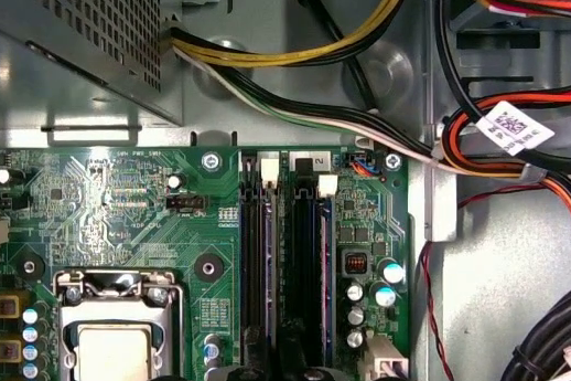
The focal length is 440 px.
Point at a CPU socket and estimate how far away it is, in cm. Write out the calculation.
Location: (121, 317)
Opposite edges: (58, 344), (183, 337)
Apparent size = sqrt((183 - 58)^2 + (344 - 337)^2) = 125 px
True size ≈ 5.0 cm
Depth = focal length * true size / apparent size = 440 * 5.0 / 125 = 17.6 cm
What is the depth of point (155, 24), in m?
0.143
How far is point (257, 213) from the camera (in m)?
0.157
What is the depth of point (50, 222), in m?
0.181
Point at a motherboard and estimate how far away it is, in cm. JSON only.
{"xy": [65, 277], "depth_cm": 17.7}
